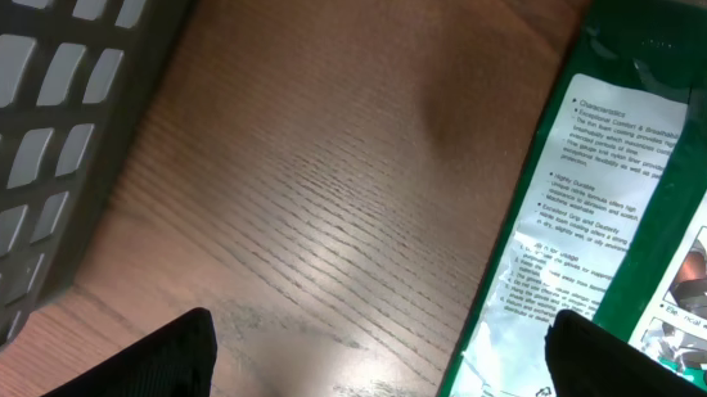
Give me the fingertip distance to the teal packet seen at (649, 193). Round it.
About 15 centimeters.
